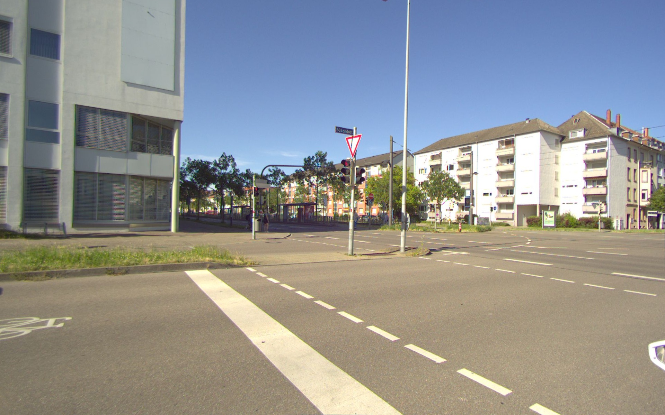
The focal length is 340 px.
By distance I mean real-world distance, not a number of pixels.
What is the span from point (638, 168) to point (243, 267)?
250 feet

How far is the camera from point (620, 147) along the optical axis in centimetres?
5580

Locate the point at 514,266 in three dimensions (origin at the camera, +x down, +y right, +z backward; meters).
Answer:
(1.49, 4.88, -9.27)

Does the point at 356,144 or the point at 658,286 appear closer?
the point at 658,286

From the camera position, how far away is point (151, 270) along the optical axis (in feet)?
24.5

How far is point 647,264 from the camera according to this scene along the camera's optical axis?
33.7 ft

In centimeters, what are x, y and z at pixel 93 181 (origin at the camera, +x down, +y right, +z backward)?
(-154, -1366, -1931)

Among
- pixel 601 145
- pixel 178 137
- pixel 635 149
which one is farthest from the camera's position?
pixel 635 149

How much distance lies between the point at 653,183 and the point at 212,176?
6941 centimetres

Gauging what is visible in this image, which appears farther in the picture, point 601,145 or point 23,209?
point 601,145

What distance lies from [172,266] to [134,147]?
1599 cm

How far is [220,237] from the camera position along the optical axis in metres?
18.3

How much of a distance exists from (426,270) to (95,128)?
784 inches

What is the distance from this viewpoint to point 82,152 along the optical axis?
18860mm

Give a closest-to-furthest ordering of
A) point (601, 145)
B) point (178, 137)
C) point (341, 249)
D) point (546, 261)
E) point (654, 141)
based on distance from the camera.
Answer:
point (546, 261), point (341, 249), point (178, 137), point (601, 145), point (654, 141)

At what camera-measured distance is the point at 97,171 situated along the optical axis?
19638 millimetres

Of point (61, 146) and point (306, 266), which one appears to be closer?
point (306, 266)

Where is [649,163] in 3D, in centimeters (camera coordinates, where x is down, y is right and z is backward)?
(-834, 5853, -6352)

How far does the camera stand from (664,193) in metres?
50.9

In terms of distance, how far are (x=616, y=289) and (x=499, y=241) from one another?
11455mm

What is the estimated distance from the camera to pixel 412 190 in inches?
2761

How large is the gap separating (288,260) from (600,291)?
22.9 ft

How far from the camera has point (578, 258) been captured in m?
11.2
